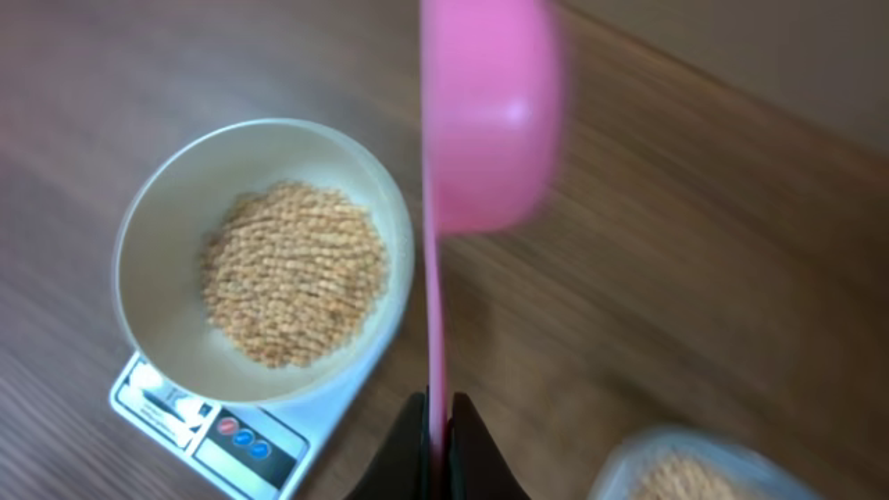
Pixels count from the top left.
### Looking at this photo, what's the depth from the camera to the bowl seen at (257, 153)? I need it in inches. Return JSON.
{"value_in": 11.5}

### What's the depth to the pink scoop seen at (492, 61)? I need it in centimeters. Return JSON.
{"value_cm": 10.4}

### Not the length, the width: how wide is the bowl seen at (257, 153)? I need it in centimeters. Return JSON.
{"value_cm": 17.0}

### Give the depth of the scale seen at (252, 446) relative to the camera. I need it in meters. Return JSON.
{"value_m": 0.308}

